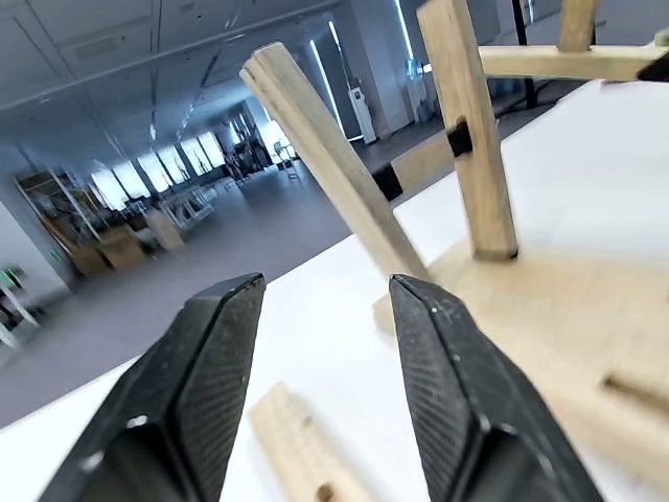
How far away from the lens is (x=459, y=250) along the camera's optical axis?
1.065ft

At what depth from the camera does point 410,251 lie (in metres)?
0.232

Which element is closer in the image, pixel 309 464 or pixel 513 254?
pixel 309 464

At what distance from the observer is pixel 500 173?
269 mm

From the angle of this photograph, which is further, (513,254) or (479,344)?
(513,254)

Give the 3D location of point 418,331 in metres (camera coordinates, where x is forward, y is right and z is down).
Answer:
(0.075, 0.020, 0.015)

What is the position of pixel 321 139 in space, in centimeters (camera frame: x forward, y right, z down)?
(19.5, -0.8, -7.8)

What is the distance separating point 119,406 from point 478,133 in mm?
291

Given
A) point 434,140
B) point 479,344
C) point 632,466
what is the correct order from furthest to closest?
point 434,140 > point 632,466 > point 479,344

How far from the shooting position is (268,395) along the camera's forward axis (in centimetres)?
24.7

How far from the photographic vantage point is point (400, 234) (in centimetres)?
22.6

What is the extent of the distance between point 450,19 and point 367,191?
15.4 centimetres

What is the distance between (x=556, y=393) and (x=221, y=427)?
0.562 ft

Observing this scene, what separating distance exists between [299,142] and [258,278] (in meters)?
0.137

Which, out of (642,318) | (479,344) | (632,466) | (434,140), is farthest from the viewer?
(434,140)

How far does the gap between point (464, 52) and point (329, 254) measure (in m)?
0.315

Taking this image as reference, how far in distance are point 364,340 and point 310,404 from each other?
0.077 metres

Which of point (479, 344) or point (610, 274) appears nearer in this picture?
point (479, 344)

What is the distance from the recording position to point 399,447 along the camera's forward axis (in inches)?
7.79

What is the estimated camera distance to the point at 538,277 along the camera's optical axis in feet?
0.806

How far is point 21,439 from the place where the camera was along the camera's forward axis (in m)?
0.347

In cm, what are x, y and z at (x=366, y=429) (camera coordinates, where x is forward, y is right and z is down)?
(21.6, 2.2, 11.1)

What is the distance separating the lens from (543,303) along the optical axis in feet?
0.725
